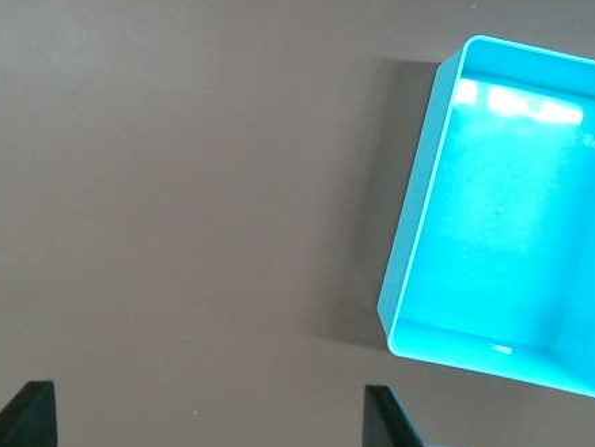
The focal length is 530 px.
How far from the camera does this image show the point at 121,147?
23.37 inches

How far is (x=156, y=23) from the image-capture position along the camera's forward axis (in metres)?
0.575

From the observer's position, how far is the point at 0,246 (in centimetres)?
60.2

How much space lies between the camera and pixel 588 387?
22.05 inches

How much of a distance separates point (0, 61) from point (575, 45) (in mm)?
655

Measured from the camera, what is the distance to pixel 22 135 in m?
0.583

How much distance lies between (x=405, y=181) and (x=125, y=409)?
440mm

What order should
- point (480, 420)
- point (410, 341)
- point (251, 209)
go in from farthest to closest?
point (480, 420) > point (251, 209) > point (410, 341)

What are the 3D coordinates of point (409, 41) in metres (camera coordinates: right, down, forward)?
(0.125, -0.206, 0.598)

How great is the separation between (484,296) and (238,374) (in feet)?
1.012

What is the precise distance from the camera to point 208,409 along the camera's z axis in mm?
650

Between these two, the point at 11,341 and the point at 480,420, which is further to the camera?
the point at 480,420

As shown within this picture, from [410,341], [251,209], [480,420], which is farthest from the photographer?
[480,420]

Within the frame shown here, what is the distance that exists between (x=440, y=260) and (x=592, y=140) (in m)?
0.218

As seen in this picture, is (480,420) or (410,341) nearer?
(410,341)

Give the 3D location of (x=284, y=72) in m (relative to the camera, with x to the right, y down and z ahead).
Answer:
(-0.015, -0.172, 0.594)

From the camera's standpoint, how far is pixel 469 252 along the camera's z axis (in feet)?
2.087

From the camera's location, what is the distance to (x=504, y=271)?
0.642m

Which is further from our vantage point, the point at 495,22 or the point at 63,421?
the point at 63,421

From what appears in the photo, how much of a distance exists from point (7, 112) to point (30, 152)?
0.054 m

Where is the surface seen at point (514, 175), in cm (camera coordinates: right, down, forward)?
(24.7, -5.5, 62.5)

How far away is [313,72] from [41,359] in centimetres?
47.7

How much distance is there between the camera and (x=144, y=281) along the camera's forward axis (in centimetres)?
62.0
